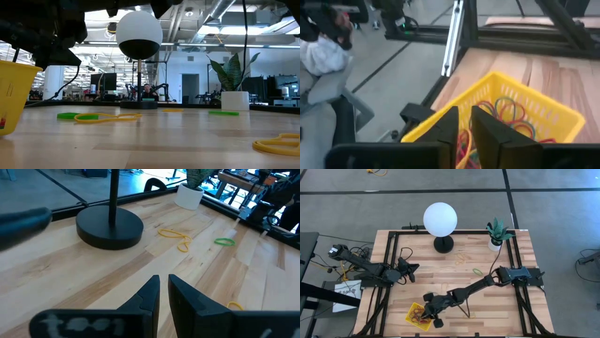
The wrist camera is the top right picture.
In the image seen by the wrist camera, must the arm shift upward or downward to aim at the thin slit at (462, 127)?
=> down
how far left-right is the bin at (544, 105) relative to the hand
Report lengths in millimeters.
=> right 92 millimeters
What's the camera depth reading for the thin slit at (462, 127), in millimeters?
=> 204 millimeters
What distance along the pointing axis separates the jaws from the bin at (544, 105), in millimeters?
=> 53 millimeters
